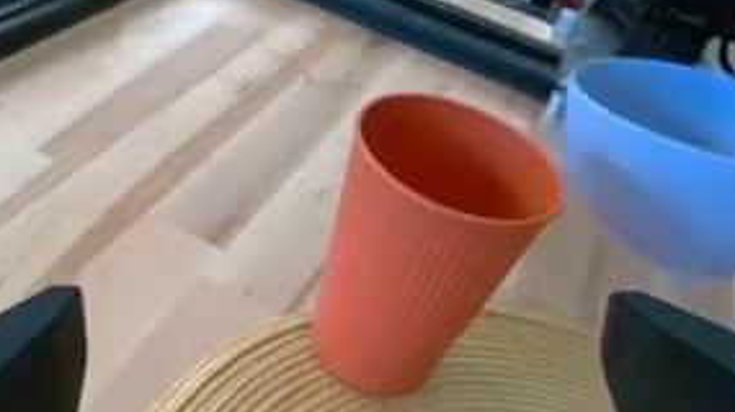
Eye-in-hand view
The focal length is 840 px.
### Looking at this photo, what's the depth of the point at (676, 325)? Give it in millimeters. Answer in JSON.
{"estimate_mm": 97}

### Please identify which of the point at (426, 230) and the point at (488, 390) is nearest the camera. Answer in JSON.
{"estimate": "point at (426, 230)"}

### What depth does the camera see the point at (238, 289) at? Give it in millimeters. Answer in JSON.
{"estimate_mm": 397}

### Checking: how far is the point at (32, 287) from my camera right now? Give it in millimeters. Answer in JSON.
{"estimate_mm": 354}

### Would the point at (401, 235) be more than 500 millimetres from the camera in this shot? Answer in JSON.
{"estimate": false}

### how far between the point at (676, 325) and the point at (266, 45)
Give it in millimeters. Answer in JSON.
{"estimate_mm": 558}

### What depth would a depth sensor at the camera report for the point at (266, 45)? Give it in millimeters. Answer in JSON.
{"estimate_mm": 627}

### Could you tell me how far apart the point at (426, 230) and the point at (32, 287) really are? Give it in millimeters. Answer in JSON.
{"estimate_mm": 178}

